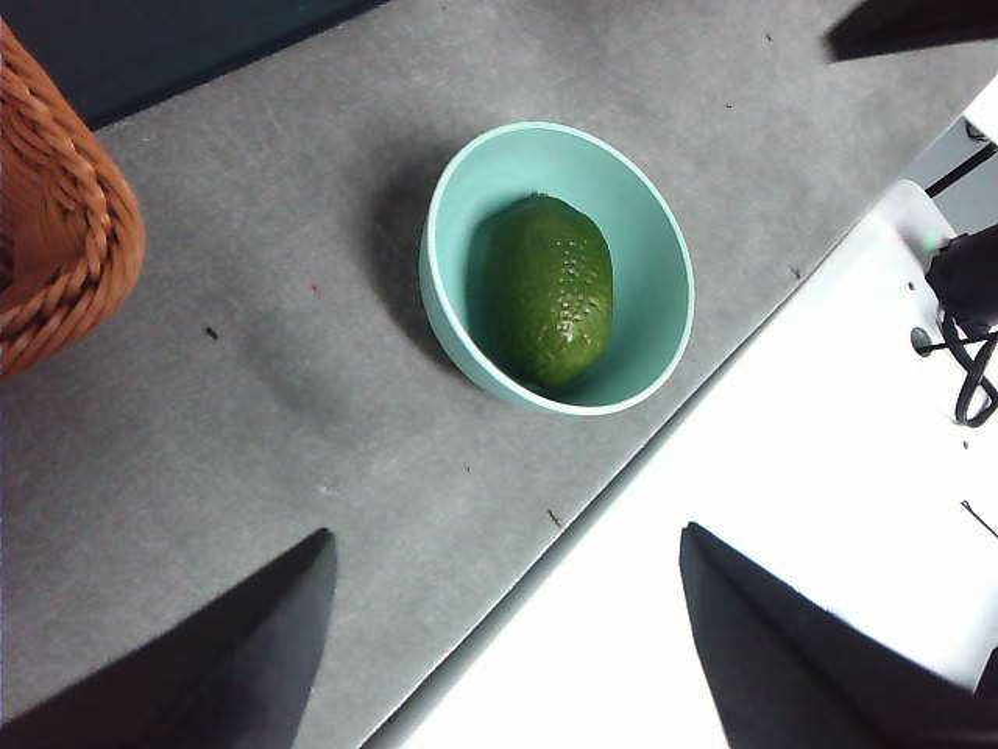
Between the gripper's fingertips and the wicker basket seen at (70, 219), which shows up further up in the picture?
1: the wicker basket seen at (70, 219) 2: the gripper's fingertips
1: the wicker basket seen at (70, 219)
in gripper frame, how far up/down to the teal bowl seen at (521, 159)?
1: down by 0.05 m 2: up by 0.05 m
2: up by 0.05 m
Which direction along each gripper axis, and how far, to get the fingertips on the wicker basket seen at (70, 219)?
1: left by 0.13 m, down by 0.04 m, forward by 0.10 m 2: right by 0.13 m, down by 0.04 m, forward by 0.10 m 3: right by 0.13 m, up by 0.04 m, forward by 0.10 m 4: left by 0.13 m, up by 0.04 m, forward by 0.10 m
4: left by 0.13 m, up by 0.04 m, forward by 0.10 m
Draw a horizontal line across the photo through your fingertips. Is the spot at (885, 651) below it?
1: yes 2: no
1: yes
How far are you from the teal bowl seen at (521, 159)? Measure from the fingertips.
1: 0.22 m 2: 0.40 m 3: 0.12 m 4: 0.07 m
1: 0.22 m
